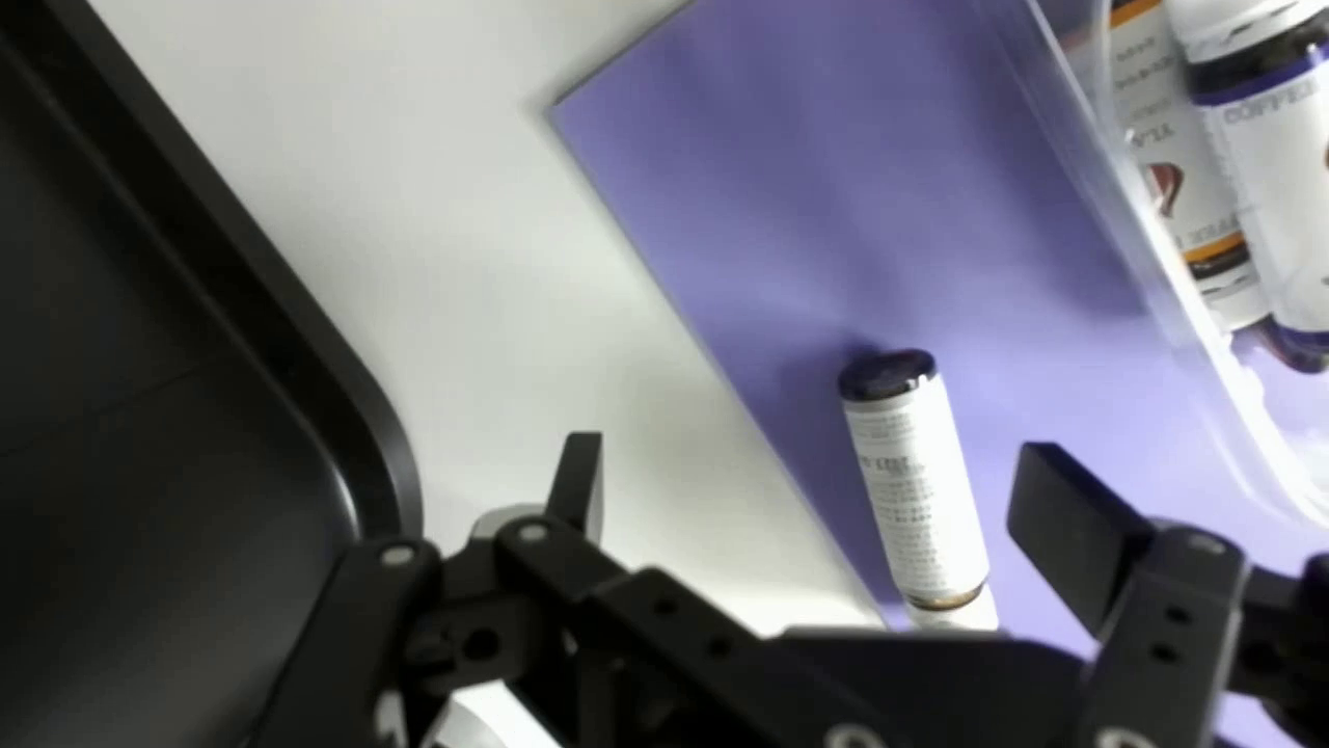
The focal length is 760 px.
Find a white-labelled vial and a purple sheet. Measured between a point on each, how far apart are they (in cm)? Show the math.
White-labelled vial: at (919, 488), depth: about 18.0 cm
Purple sheet: at (728, 187), depth: about 18.2 cm
Offset in the image plane: about 8.5 cm
Depth offset = 18.2 - 18.0 = 0.2 cm
Distance = sqrt(offset in the image plane^2 + depth offset^2) = sqrt(8.5^2 + 0.2^2) = 8.5 cm
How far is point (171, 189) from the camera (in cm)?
17.9
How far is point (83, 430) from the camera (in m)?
0.149
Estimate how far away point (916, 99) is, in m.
0.174
